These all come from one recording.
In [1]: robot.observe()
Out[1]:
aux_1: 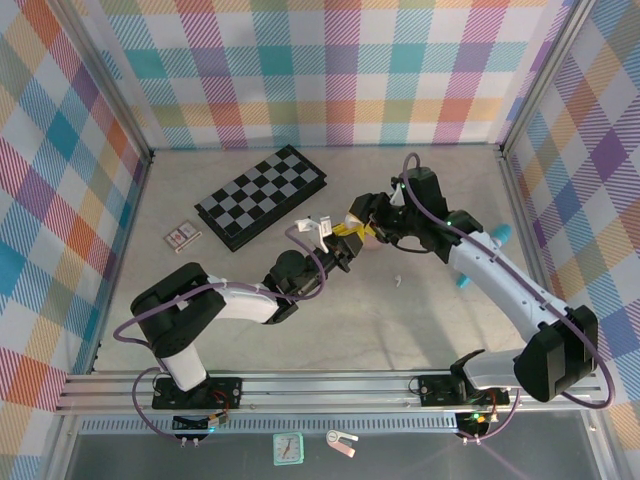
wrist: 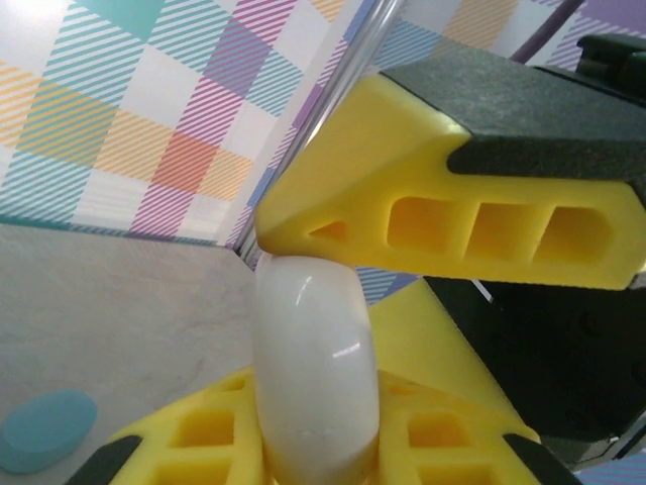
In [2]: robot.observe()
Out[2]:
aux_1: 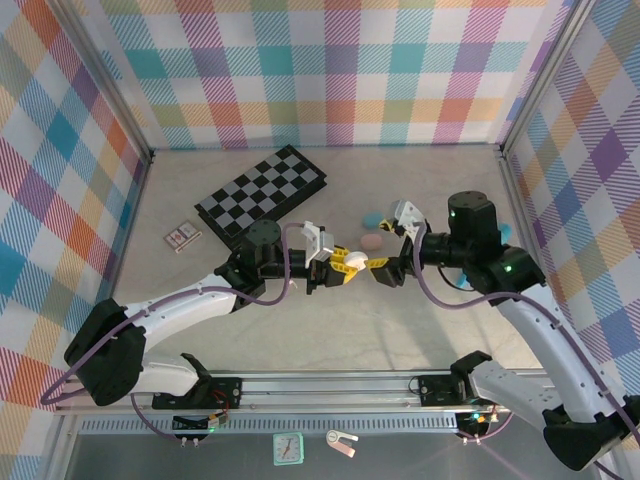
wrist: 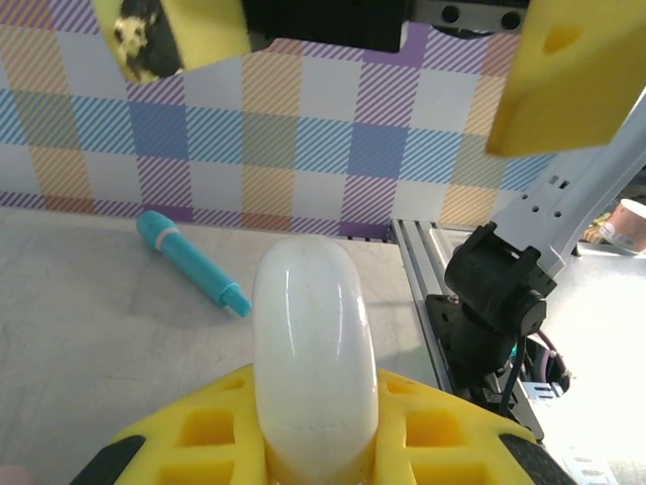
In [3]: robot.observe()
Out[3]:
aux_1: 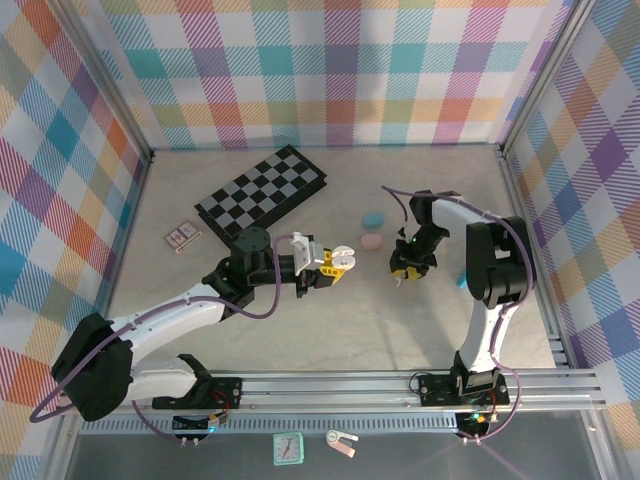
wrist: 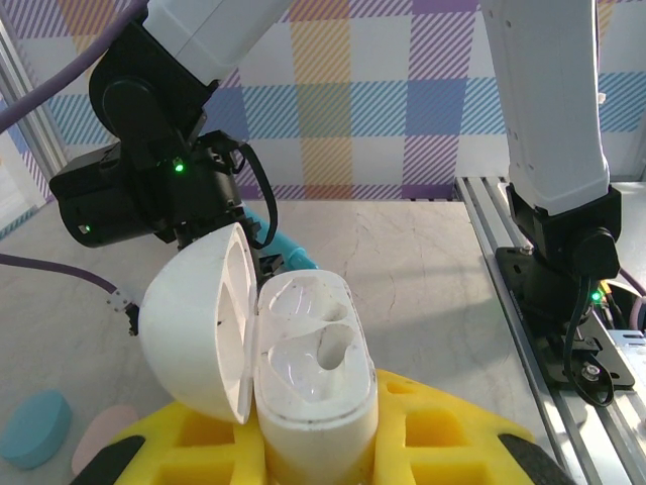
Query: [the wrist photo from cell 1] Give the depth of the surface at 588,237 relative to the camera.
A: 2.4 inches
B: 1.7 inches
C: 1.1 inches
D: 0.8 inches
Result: A: 2.4 inches
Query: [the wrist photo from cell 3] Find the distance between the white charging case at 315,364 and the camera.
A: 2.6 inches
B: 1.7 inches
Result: A: 2.6 inches
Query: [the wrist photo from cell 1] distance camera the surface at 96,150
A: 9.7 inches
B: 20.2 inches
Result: B: 20.2 inches
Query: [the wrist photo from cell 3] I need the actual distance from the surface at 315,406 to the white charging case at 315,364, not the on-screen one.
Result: 0.4 inches
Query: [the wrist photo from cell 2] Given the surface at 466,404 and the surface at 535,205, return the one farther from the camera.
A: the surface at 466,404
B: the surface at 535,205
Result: B: the surface at 535,205
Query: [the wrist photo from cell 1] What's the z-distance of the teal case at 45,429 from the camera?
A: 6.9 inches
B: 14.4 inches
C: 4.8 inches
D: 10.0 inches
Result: D: 10.0 inches
